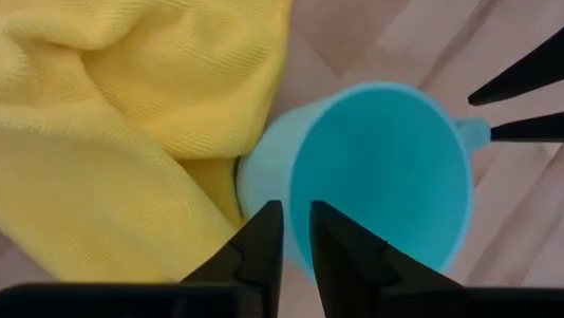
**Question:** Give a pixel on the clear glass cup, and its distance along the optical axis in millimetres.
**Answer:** Clear glass cup not found.

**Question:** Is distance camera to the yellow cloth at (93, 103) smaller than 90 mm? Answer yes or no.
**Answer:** No.

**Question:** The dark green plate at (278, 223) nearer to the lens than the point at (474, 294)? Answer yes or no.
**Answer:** No dark green plate in this image.

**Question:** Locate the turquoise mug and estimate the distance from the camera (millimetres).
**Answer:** (379, 181), 183 mm

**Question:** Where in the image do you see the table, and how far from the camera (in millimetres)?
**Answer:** (537, 250), 300 mm

